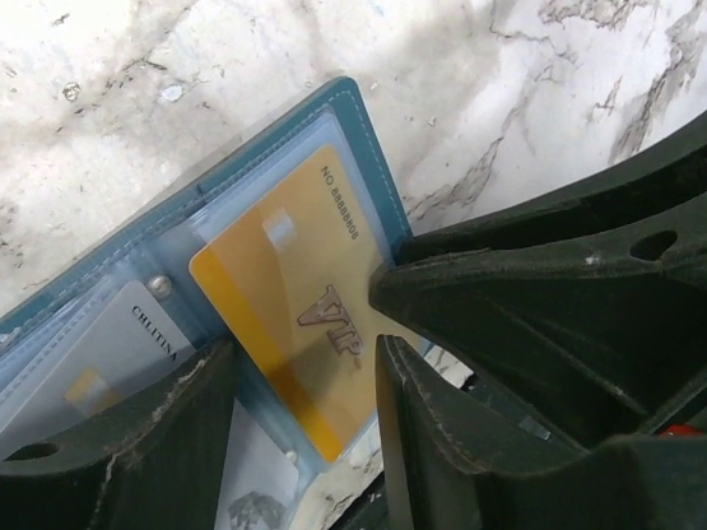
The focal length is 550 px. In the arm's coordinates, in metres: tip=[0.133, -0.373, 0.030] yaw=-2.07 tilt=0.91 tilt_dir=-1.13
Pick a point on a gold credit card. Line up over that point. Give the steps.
Gold credit card: pixel (282, 272)
Where the gripper would land: (285, 338)
Error right in the image ≈ -0.001 m
Error up in the image ≈ 0.020 m
Image right, in the arm's axes = (cos(yaw), sin(yaw)) = (cos(-2.07), sin(-2.07)) = (-0.479, -0.878)
Image up, in the arm's axes = (-sin(yaw), cos(yaw)) = (0.878, -0.479)
Move = error right × image right + error up × image up = -0.001 × (-0.479, -0.878) + 0.020 × (0.878, -0.479) = (0.018, -0.009) m
New position = tip + move = (0.133, -0.373) + (0.018, -0.009) = (0.151, -0.382) m
Distance to move = √(0.018² + (-0.009)²) = 0.02012 m
Already lined up (within 0.02 m)? 0.02012 ≥ 0.02, so no
